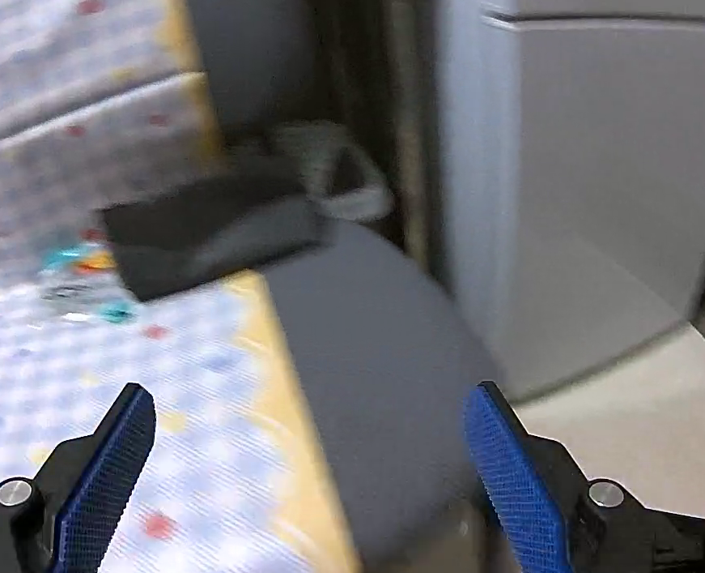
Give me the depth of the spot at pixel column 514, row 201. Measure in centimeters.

Approximately 55.6 cm.

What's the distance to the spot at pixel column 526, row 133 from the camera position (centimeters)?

Approximately 50.7 cm.

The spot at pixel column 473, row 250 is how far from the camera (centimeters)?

Approximately 70.2 cm.

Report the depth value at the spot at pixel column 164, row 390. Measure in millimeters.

Approximately 303 mm.

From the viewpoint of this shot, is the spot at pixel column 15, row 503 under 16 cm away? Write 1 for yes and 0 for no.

1

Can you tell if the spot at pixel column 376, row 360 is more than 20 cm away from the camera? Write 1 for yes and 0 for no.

1

